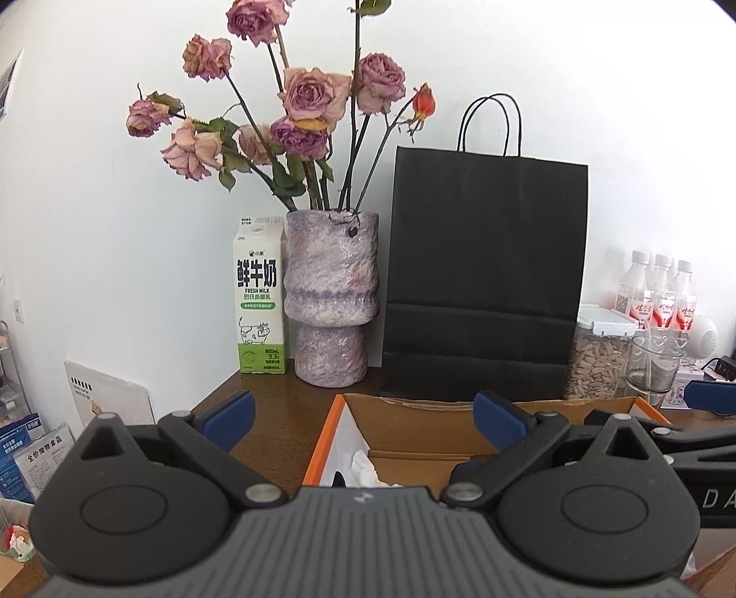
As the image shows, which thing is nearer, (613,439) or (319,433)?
(613,439)

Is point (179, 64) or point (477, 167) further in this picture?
point (179, 64)

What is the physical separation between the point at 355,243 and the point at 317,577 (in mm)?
406

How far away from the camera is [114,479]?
0.167 feet

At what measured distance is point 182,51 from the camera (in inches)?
19.56

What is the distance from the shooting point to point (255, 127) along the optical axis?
0.39 m

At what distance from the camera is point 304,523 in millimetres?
50

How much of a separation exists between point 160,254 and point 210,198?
0.17 meters

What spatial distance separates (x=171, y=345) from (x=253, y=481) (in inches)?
27.92

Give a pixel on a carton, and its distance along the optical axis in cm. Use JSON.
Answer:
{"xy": [259, 295], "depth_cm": 47.9}

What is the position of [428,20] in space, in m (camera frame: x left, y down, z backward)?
(-0.107, -0.490, -0.422)

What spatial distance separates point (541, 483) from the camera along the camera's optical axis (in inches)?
2.25

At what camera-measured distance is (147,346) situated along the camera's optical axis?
0.67m

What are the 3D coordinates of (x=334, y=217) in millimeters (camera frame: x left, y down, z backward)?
(38, -110, -406)

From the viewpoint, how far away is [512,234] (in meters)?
0.39

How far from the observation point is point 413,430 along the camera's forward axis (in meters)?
0.32

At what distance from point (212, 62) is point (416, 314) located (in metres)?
0.42
